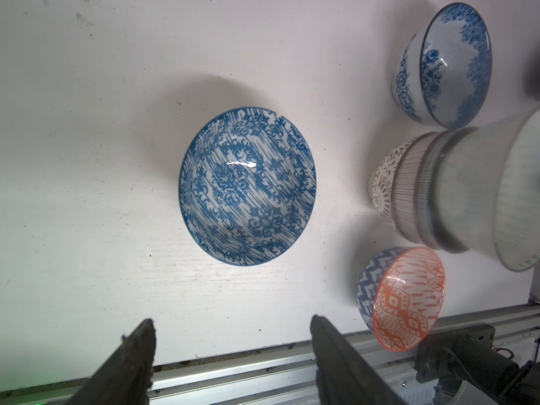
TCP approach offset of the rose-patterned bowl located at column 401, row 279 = 17 cm
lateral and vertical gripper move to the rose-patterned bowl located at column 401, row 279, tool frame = 22 cm right / 14 cm down
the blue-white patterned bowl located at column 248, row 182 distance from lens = 23 cm
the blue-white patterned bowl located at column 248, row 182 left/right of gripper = Right
